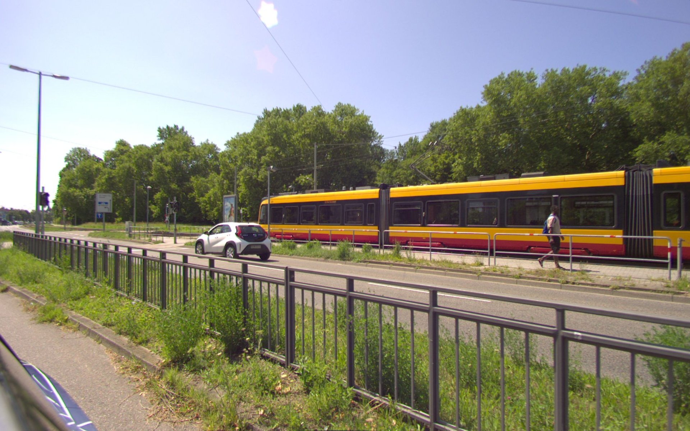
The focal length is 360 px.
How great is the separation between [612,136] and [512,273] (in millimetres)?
48094

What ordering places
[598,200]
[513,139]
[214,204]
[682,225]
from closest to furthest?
[682,225] → [598,200] → [513,139] → [214,204]

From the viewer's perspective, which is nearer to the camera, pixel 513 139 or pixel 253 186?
pixel 513 139

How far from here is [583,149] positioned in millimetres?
53590

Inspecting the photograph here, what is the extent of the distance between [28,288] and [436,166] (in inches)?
2079

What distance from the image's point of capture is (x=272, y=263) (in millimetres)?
13505

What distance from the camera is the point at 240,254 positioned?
43.9 feet

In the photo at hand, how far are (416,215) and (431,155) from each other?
50.1 m

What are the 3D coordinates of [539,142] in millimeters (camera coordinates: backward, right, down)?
(-50620, 28205, -9804)

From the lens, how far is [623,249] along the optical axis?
12.9 metres

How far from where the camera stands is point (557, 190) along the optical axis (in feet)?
47.2

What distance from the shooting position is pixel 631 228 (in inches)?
505

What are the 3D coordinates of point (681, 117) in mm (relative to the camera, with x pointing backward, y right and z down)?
(-41773, 39810, -10909)

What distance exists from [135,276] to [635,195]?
1640cm

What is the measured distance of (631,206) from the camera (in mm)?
12808

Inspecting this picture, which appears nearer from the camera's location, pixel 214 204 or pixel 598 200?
pixel 598 200

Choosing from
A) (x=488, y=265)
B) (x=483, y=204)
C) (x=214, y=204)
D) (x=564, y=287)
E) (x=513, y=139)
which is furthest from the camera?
(x=214, y=204)

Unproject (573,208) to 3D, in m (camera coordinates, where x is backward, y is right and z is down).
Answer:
(-16.11, 10.48, -0.27)

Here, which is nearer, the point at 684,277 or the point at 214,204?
the point at 684,277

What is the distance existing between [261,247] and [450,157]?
48154 millimetres

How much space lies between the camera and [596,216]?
44.4 feet

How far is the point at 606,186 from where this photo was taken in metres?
13.4

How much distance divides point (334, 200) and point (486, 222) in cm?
906
